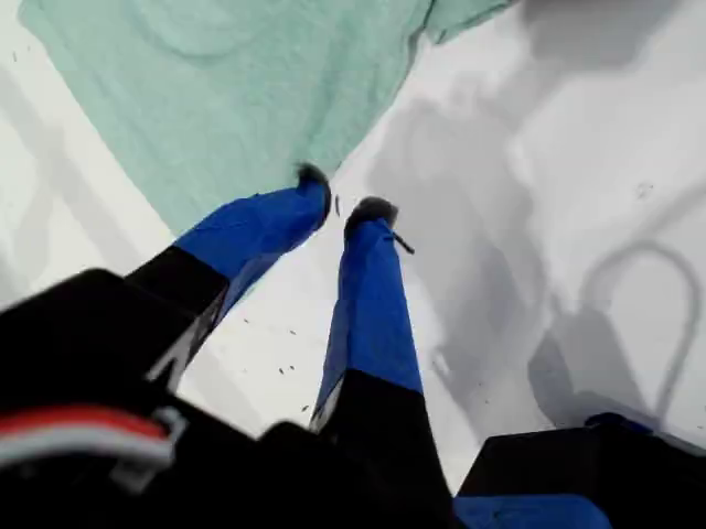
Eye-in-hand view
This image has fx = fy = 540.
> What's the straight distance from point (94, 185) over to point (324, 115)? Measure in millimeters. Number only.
179
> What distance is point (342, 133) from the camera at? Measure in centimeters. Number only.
23.7
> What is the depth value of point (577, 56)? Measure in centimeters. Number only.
18.8
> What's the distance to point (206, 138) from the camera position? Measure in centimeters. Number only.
27.8
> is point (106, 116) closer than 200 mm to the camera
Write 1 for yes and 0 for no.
0
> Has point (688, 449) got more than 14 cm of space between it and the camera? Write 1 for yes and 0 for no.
1
